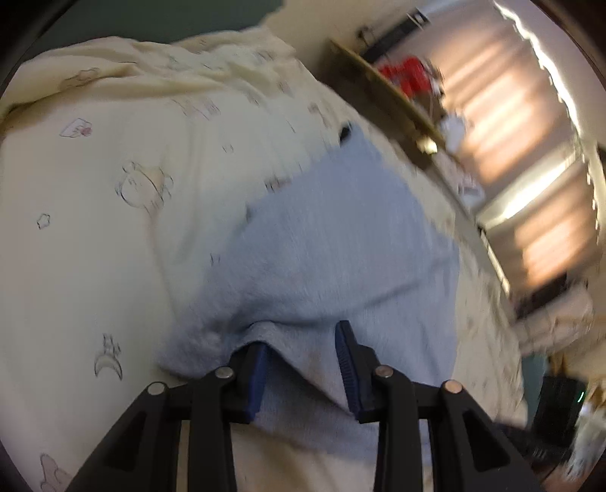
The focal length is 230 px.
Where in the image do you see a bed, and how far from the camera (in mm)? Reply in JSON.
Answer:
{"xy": [113, 227], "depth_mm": 96}

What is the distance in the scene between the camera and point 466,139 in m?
1.24

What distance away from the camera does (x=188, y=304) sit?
0.11 m

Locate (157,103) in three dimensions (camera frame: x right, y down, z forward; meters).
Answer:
(-0.133, -0.145, 0.142)

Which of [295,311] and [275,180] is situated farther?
[275,180]

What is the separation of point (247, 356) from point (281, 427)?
0.06 metres

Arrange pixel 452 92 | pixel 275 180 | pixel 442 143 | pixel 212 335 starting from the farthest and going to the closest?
pixel 452 92 → pixel 442 143 → pixel 275 180 → pixel 212 335

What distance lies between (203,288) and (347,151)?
0.24 m

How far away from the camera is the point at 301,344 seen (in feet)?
0.43

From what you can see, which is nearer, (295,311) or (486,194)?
(295,311)

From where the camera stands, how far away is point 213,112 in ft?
0.60

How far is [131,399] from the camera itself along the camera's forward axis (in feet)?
0.23

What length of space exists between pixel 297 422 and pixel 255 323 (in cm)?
6.8

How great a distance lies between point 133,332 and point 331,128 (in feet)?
1.46

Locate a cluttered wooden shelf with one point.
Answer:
(386, 94)

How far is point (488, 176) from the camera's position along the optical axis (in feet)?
4.37

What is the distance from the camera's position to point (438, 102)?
98.5cm

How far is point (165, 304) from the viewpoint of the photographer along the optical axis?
0.10 m

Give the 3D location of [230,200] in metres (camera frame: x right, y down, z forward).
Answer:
(-0.054, -0.047, 0.161)
